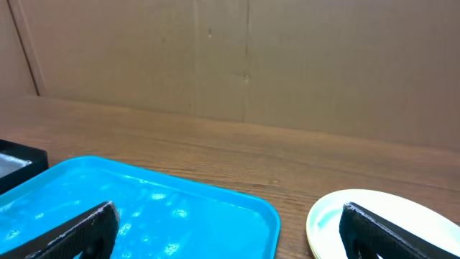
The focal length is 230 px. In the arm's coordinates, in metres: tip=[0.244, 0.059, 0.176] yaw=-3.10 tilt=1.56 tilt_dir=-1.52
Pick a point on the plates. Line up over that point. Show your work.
Plates: at (411, 217)
Going straight down, the gripper lands: below the picture
Gap right in the picture ≈ 0.248 m
Gap up in the picture ≈ 0.163 m
Picture right, in the arm's axes = (cos(yaw), sin(yaw)) = (cos(-3.10), sin(-3.10)) = (-0.999, -0.042)
Picture up, in the arm's axes = (-sin(yaw), cos(yaw)) = (0.042, -0.999)
Move = gap right × picture right + gap up × picture up = 0.248 × (-0.999, -0.042) + 0.163 × (0.042, -0.999) = (-0.241, -0.173) m
Goal = tip + move = (0.244, 0.059) + (-0.241, -0.173) = (0.003, -0.114) m
Distance to move = √((-0.241)² + (-0.173)²) = 0.297 m
Already lined up (within 0.02 m)? 0.297 ≥ 0.02, so no
